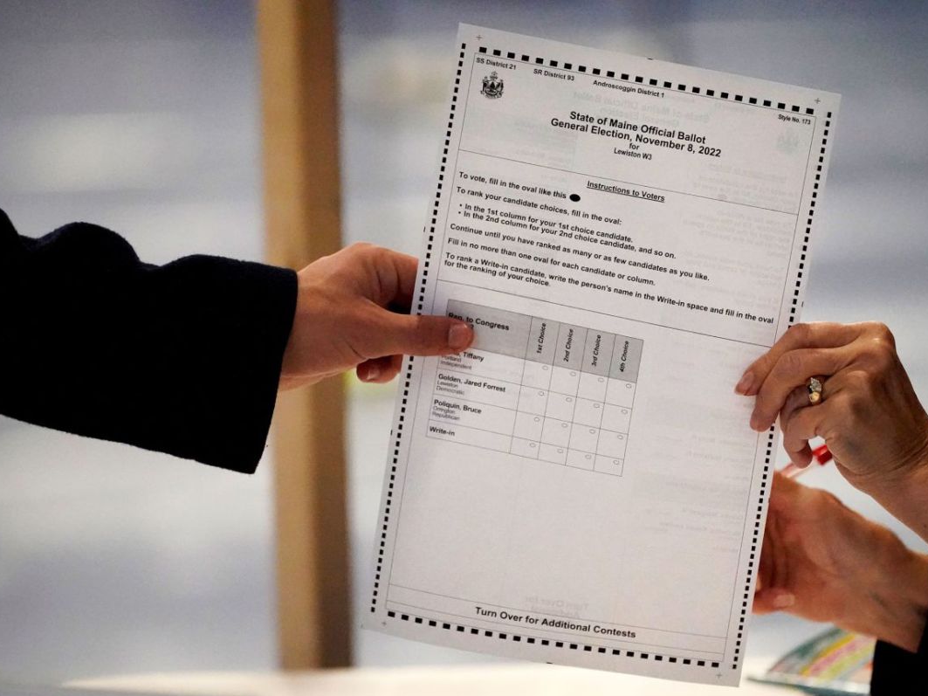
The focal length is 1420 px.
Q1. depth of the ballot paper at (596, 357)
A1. 81.1 cm

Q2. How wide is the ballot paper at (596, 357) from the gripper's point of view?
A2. 21.9 cm

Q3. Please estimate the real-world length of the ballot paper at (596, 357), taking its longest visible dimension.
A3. 34.6 cm

